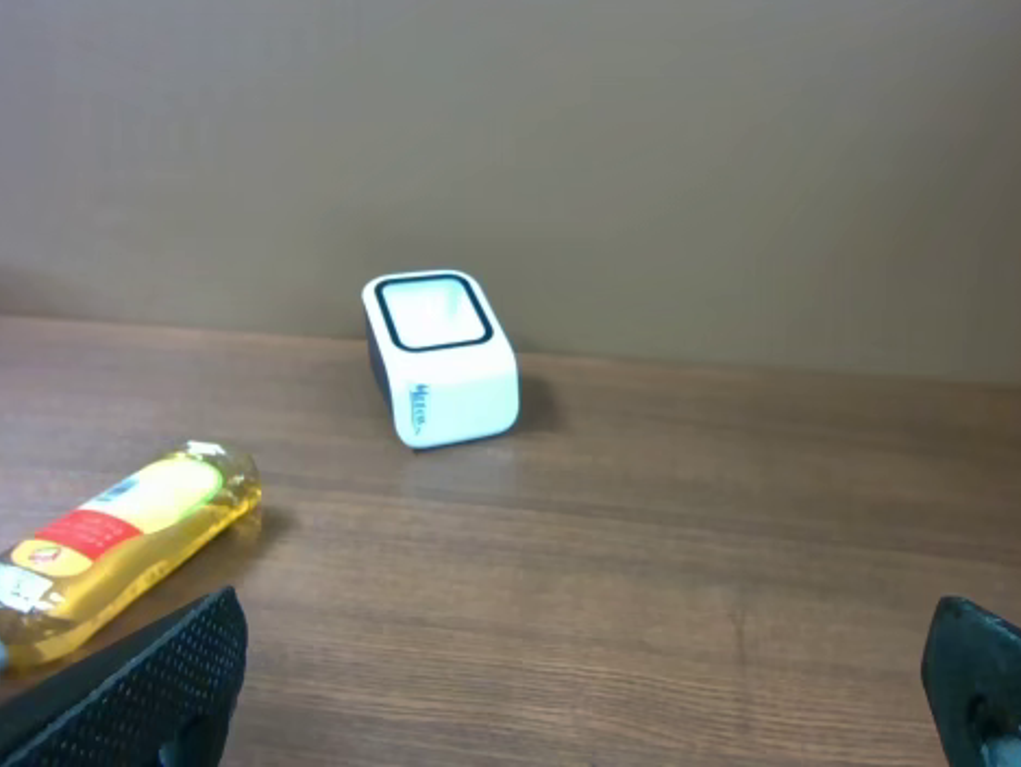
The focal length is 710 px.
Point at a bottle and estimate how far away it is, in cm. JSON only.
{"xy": [53, 589], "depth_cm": 29.9}
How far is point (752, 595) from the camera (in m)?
0.37
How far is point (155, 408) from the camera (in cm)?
51.3
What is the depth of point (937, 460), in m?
0.50
